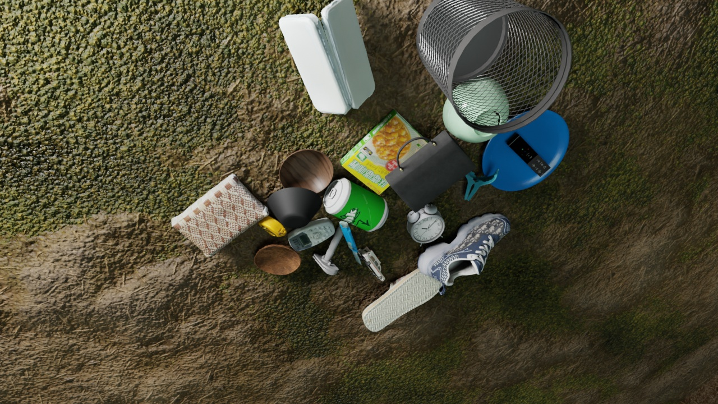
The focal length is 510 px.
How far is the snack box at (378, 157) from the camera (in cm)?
115.9
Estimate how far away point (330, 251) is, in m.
1.240
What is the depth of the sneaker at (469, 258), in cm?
133.2
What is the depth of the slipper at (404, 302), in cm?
142.6
